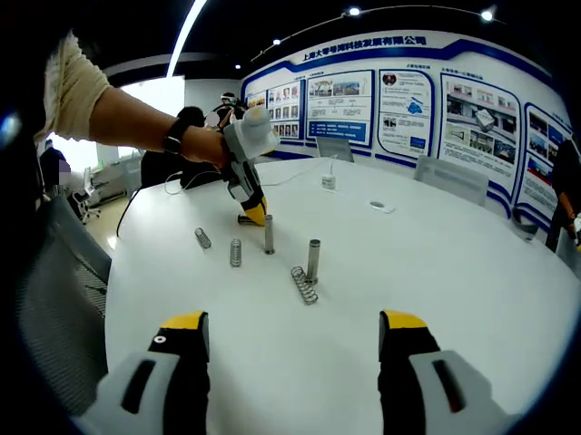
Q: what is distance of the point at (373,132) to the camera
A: About 197.6 centimetres.
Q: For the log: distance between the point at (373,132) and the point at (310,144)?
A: About 111.7 centimetres, straight-line.
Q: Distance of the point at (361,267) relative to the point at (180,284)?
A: About 24.3 centimetres apart.
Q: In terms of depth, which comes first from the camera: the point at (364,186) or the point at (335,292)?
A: That's the point at (335,292).
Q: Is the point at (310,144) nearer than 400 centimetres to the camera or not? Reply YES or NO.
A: YES.
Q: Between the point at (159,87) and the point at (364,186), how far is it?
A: I'd say 468.7 centimetres.
